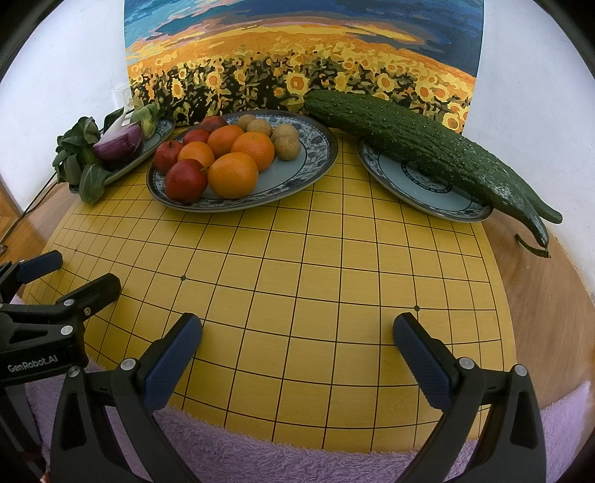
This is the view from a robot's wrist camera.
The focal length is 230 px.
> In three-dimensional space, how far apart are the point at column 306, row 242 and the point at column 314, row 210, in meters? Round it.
about 0.03 meters
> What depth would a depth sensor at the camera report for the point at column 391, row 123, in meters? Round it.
about 0.16 meters
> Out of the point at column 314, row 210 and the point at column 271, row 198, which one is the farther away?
the point at column 314, row 210
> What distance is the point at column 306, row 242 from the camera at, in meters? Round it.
about 0.14 meters
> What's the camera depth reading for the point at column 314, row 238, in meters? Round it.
about 0.15 meters
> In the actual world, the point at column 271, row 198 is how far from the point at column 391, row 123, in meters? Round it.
about 0.12 meters
